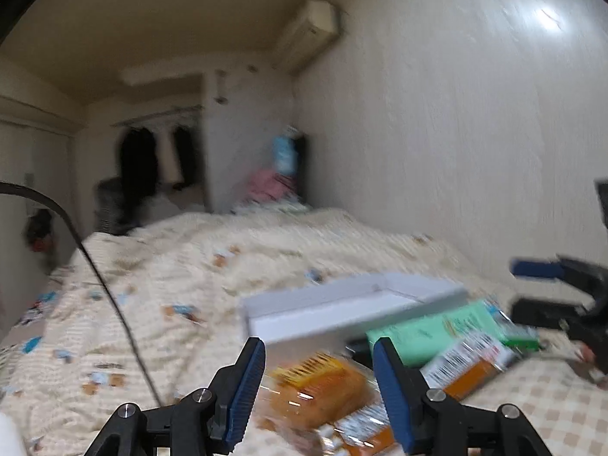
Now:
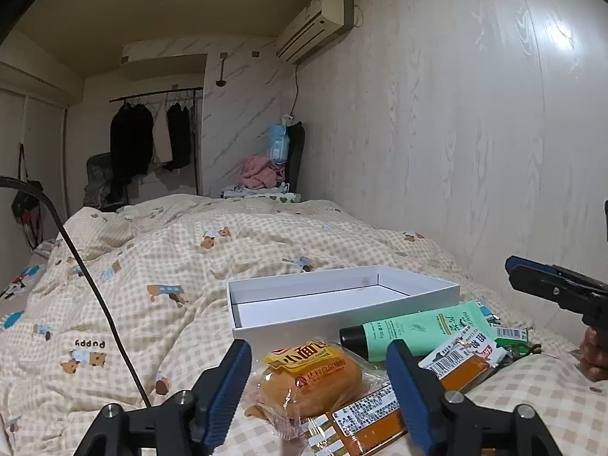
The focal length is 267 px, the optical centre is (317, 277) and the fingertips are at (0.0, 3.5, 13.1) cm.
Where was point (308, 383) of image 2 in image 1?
[312, 395]
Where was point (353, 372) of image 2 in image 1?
[356, 382]
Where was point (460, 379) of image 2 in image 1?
[464, 384]
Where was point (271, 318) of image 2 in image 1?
[282, 331]
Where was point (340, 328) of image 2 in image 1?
[345, 338]
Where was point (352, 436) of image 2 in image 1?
[355, 445]
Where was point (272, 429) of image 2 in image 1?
[280, 440]
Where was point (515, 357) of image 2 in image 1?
[524, 357]
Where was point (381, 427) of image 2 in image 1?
[382, 435]
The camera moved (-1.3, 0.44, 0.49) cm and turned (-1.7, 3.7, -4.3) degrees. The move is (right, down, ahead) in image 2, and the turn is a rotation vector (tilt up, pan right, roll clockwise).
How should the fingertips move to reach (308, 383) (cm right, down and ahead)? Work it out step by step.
Match in image 1: (312, 395)
Lens distortion: small
Corrected for the turn = (312, 395) rotated by (1.7, -3.7, 4.3) degrees = (286, 385)
Parallax in x = 286 - 308 = -22 px
Pixels from centre = 286 - 317 = -31 px
Depth = (focal length · move right - pixels from centre · move ahead) / parallax = (267 · (-1.3) - (-31) · 0.49) / (-22) = (-347.1 - (-15.19)) / (-22) = -331.91 / (-22) = 15.1 cm
Right of the camera ≈ -0.6 cm
Down from the camera ≈ 6.3 cm
Offset = (right, down, depth) - fingertips = (-0.6, 6.3, 15.1) - (0.0, 3.5, 13.1) = (-0.6, 2.8, 2.0) cm
Between the fingers? no
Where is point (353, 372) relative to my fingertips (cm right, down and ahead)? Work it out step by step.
Match in image 1: (356, 382)
Lens distortion: small
Corrected for the turn = (356, 382) rotated by (1.7, -3.7, 4.3) degrees = (331, 374)
Parallax in x = 331 - 353 = -22 px
Pixels from centre = 331 - 317 = 14 px
Depth = (focal length · move right - pixels from centre · move ahead) / parallax = (267 · (-1.3) - 14 · 0.49) / (-22) = (-347.1 - 6.86) / (-22) = -353.96 / (-22) = 16.1 cm
Right of the camera ≈ 2.2 cm
Down from the camera ≈ 6.0 cm
Offset = (right, down, depth) - fingertips = (2.2, 6.0, 16.1) - (0.0, 3.5, 13.1) = (2.2, 2.5, 3.0) cm
Between the fingers? no
